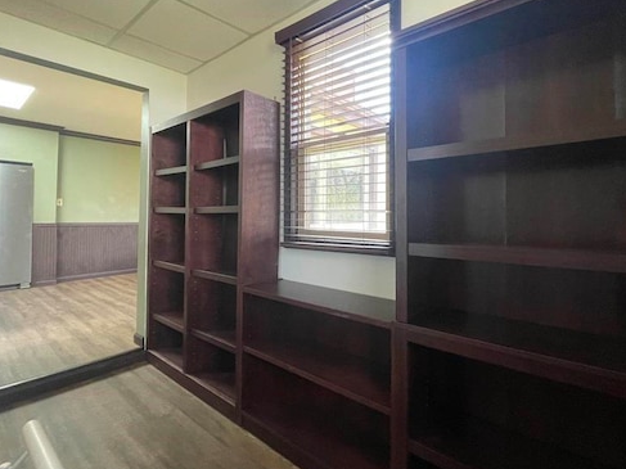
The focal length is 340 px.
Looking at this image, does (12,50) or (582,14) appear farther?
(12,50)

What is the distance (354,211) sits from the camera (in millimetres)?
1783

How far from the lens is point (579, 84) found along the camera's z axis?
3.58ft

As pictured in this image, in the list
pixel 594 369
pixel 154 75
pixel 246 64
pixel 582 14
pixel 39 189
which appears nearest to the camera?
pixel 594 369

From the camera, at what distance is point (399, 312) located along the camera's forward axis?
4.04 feet

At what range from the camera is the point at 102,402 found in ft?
7.35

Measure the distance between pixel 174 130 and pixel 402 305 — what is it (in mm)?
2329

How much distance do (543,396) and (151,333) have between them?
2.66 meters

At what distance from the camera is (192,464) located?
1702 millimetres

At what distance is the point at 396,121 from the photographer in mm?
1217

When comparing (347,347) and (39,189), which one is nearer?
(347,347)

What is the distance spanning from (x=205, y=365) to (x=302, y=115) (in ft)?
5.93

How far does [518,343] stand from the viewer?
102cm

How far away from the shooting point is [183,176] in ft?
9.40

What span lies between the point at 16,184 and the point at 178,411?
494cm

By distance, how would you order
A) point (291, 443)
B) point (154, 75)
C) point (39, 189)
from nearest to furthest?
point (291, 443) < point (154, 75) < point (39, 189)

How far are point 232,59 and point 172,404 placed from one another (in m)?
2.44

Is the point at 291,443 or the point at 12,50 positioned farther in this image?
the point at 12,50

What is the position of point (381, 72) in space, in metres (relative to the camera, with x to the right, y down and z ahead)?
(0.34, -0.81, 1.61)

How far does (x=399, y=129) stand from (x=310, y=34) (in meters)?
1.15

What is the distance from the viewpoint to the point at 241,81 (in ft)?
8.05

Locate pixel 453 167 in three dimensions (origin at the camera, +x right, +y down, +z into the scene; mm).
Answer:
(566, -273, 1312)

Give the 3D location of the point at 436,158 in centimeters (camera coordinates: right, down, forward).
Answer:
(44, -27, 116)
